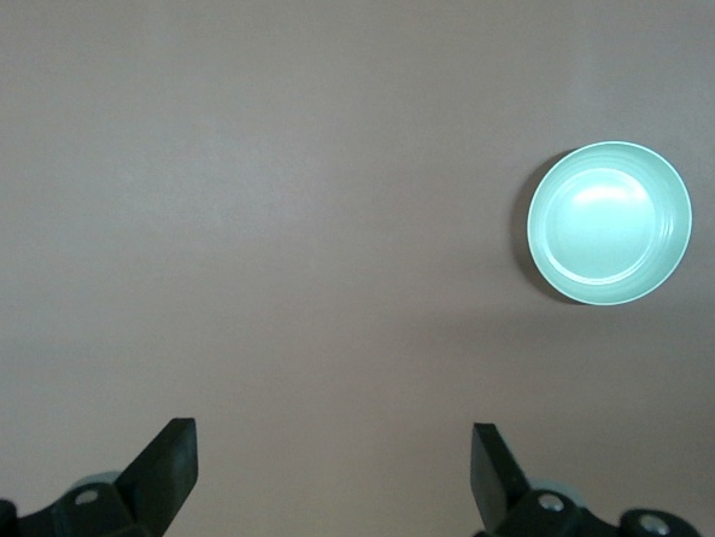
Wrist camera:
Operator: Give me the range from the camera to the mint plate at (609, 221). (Unit: mm) Digits only.
Robot: 582
Operator: For this image, determine the depth of the point at (439, 42). (Unit: mm) Digits only.
Robot: 566
Operator: Give me the depth of the point at (598, 47). (Unit: mm) Digits only.
Robot: 560
Operator: Find the distance between the point at (491, 60) and the camera. (Unit: mm) Digits only.
Robot: 566
